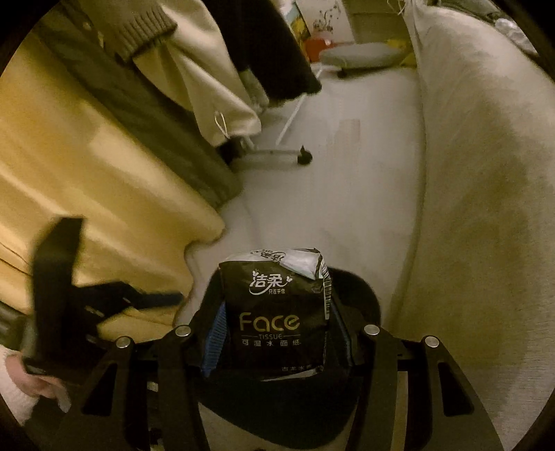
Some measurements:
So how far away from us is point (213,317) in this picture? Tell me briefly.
Depth: 86mm.

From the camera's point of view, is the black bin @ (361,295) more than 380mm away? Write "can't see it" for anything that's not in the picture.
No.

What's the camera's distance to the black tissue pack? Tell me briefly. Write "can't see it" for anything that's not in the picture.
Roughly 99mm.

